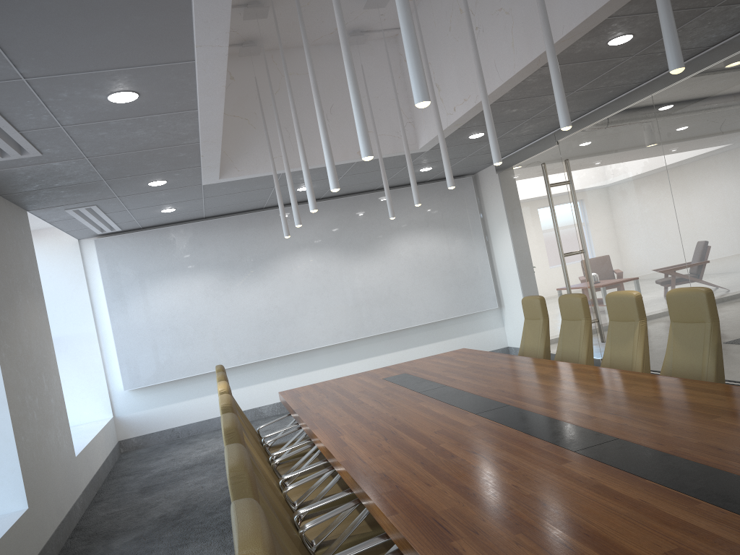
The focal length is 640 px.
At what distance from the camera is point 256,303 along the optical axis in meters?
10.7

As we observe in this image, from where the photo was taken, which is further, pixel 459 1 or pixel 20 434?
pixel 459 1

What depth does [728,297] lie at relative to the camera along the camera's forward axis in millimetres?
6709

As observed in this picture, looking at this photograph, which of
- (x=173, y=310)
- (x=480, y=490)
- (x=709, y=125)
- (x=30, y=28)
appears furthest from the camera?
(x=173, y=310)

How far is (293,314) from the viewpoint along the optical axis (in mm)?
10888

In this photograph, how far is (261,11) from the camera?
6.65 m

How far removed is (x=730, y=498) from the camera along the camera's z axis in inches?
91.6

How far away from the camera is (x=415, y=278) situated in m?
11.5

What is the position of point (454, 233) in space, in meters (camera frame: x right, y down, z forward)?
(1.53, -0.80, 11.68)

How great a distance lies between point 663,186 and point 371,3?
3867mm

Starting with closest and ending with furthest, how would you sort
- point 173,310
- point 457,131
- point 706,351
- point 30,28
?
point 30,28 < point 706,351 < point 457,131 < point 173,310

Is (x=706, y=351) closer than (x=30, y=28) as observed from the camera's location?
No

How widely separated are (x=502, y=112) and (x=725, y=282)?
299 cm

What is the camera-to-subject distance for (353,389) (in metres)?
6.38

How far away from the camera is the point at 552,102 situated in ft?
23.8

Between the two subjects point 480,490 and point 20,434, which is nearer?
point 480,490

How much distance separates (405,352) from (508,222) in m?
2.94

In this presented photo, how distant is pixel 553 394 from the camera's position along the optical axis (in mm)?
4486

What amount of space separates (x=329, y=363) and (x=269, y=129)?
184 inches

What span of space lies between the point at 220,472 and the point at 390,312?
451 cm

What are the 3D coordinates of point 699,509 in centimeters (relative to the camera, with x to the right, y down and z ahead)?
(117, 83, 228)

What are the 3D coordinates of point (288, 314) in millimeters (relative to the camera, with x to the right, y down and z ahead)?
(-1378, 631, 10864)

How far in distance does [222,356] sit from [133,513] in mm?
3945
